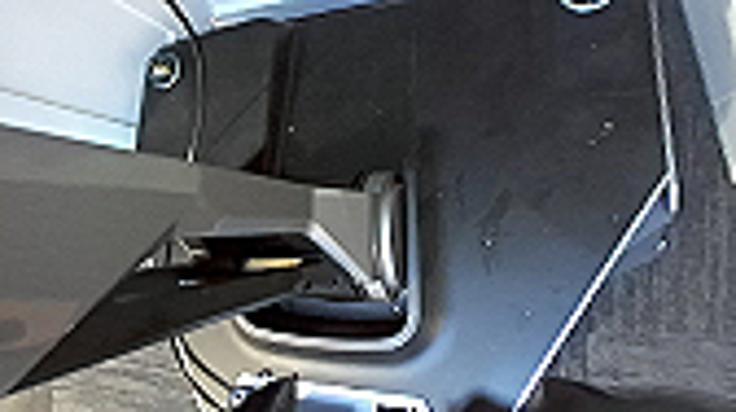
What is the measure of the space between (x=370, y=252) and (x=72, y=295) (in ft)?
0.730

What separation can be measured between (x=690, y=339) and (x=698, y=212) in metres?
0.181

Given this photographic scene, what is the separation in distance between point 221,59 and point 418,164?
0.324 metres

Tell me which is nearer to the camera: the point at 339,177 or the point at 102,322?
the point at 102,322

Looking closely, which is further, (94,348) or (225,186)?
(225,186)

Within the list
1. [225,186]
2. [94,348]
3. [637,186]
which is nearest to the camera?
[94,348]

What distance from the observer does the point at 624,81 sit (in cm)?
35.5

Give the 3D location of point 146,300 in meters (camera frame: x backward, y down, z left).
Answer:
(-0.154, 0.037, 0.085)

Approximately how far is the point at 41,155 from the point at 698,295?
729mm

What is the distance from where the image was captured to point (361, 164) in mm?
460

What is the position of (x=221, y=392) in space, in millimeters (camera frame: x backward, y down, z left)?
(-449, 215, 160)

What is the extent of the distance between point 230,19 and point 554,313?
0.777 m

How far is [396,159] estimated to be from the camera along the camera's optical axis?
1.461 feet

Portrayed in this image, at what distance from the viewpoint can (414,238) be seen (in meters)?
0.371

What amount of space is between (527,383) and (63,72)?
2.240ft

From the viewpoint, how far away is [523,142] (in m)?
0.379

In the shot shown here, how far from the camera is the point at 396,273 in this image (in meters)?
0.343

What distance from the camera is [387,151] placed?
1.481 ft

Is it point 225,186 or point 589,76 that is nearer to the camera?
point 225,186

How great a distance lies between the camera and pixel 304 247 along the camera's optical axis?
287 millimetres

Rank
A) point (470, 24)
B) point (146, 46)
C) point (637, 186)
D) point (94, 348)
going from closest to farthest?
point (94, 348) → point (637, 186) → point (470, 24) → point (146, 46)

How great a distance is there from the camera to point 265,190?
8.26 inches

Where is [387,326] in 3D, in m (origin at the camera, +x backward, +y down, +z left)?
(-0.410, 0.126, -0.032)
